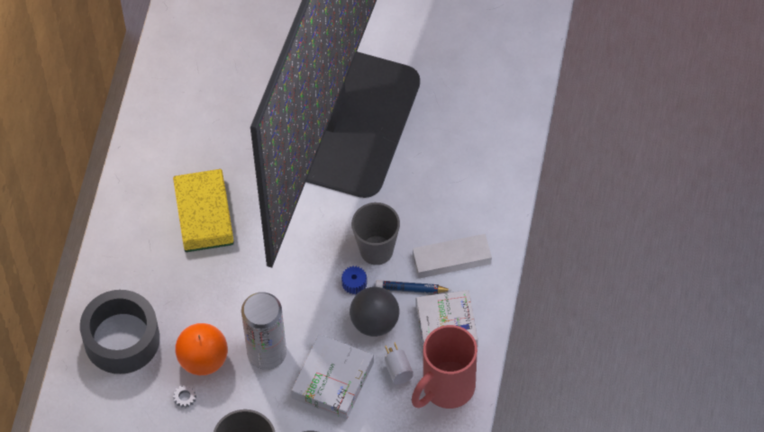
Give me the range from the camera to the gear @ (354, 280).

3.43 m

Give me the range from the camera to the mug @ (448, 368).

3.38 m

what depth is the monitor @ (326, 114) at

3.41 m

